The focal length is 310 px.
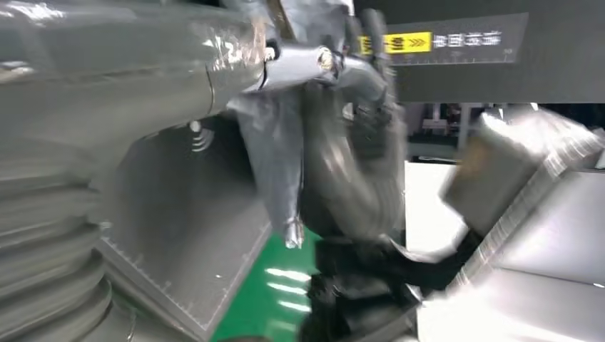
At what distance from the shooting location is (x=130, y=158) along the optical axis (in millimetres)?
239

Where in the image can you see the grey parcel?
(275, 164)

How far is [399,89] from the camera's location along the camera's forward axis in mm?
353

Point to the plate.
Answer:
(192,241)

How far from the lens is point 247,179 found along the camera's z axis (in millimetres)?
375
